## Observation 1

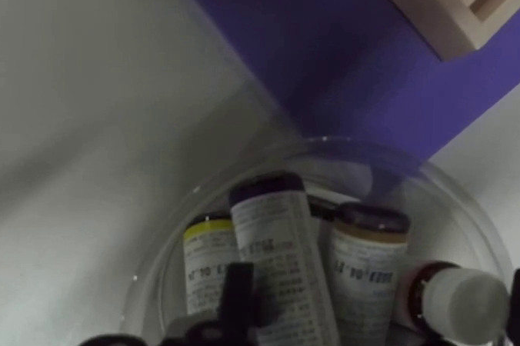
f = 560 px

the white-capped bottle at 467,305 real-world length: 3.3 cm
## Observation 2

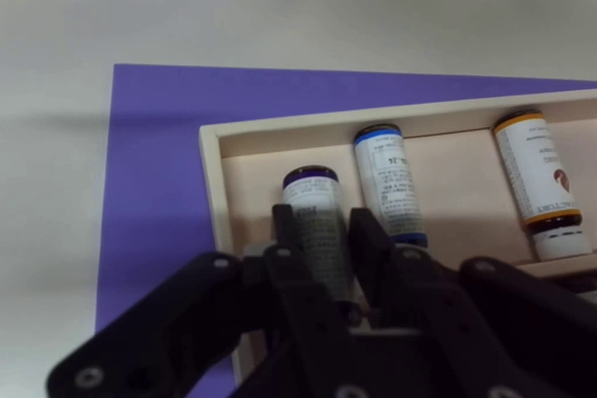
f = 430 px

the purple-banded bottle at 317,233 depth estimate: 17.1 cm
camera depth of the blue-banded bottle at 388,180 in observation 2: 20.3 cm
